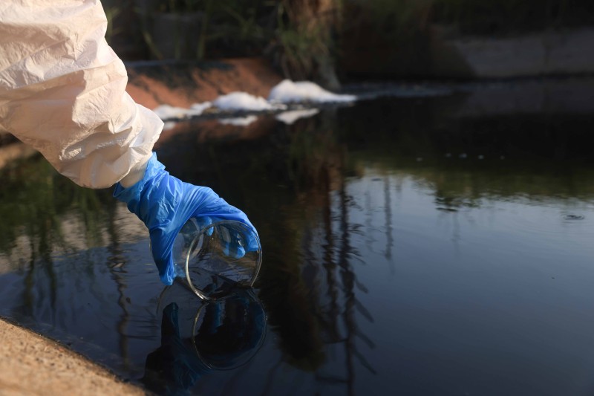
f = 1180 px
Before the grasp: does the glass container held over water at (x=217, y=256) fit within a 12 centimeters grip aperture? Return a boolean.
true
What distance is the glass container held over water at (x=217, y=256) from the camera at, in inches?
50.3 inches
